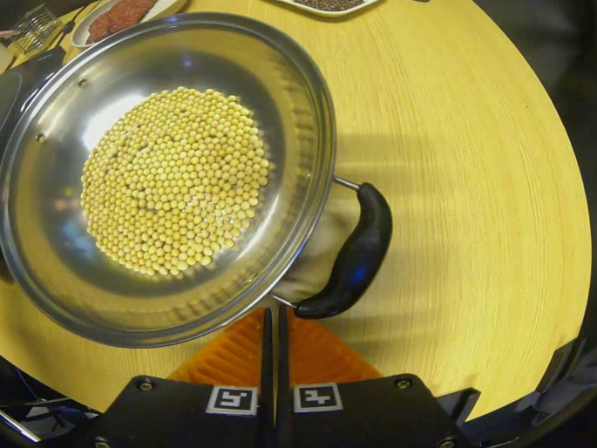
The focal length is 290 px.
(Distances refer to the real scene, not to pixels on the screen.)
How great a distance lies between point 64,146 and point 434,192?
329mm

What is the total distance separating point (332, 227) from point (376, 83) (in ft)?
0.53

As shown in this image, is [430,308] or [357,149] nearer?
[430,308]

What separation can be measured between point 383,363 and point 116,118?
324mm

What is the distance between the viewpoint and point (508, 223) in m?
0.20

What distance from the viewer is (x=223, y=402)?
0.06 meters

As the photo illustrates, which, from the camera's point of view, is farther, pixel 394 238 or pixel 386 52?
pixel 386 52

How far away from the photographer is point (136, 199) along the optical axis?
0.622 feet

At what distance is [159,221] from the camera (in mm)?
186

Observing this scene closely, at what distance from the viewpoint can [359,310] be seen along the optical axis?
0.612ft

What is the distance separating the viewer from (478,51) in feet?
0.77

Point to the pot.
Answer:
[163,175]

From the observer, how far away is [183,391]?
6.6 centimetres

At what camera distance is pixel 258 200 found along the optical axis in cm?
18.4

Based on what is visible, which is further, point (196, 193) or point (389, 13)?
point (389, 13)

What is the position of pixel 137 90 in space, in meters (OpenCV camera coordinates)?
(-0.146, -0.136, 0.196)

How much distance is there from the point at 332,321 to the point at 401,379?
0.371ft

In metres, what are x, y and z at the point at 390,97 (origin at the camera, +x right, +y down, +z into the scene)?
(0.088, -0.128, 0.221)
